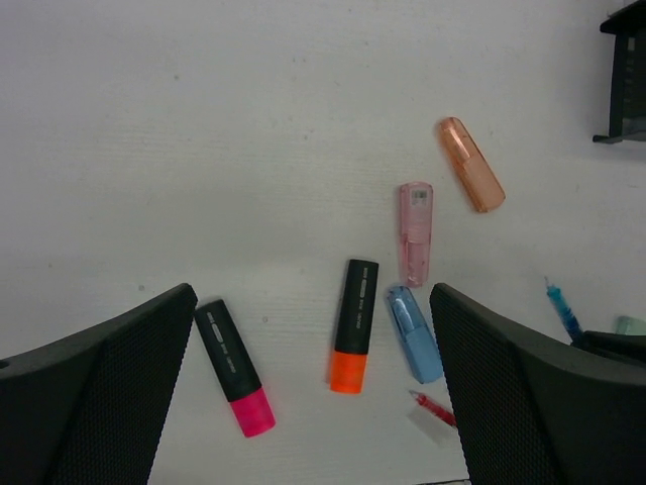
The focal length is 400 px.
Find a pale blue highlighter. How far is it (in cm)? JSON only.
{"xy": [415, 333], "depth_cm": 31.8}
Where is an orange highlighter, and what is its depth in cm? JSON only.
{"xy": [352, 324], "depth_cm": 30.5}
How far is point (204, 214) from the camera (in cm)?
28.9
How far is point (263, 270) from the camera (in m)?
0.30
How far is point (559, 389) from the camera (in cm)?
6.7
